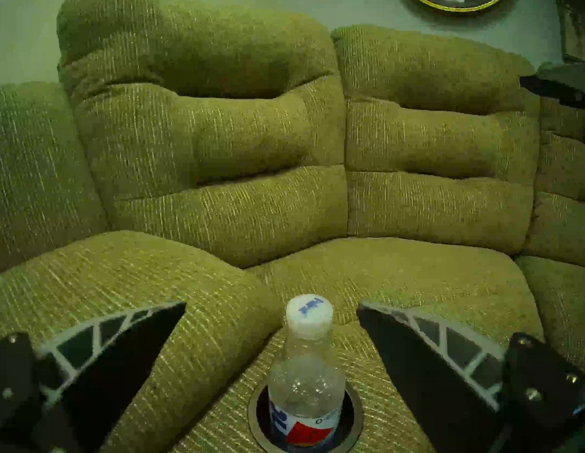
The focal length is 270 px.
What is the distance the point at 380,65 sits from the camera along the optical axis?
2.496 feet

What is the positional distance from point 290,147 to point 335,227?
26.6cm

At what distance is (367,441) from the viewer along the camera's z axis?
20.4 cm

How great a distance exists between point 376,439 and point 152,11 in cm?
74.8

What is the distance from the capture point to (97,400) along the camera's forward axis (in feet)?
0.181

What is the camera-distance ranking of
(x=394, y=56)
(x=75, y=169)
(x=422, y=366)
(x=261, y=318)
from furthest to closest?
(x=394, y=56)
(x=75, y=169)
(x=261, y=318)
(x=422, y=366)

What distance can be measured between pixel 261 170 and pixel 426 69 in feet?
1.951

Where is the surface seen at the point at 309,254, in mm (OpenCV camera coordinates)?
(45, 70, 654)

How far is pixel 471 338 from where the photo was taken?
72 millimetres

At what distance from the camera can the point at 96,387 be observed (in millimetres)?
56

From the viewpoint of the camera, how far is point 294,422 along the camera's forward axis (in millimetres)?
196

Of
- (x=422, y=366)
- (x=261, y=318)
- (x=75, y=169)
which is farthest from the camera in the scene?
(x=75, y=169)

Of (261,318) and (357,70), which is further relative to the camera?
(357,70)

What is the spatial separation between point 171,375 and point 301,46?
2.564 ft

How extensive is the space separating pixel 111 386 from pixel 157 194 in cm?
50.3

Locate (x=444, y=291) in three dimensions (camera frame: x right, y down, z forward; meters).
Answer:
(0.306, 0.128, 0.515)

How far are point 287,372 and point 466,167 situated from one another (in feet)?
2.797

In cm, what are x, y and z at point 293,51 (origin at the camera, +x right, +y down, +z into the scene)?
(0.6, -45.9, 66.5)

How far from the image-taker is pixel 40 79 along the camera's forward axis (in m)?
0.558

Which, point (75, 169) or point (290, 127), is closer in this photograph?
point (75, 169)

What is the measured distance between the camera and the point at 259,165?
2.115ft

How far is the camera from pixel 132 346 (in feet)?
0.241

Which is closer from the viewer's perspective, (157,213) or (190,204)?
(157,213)
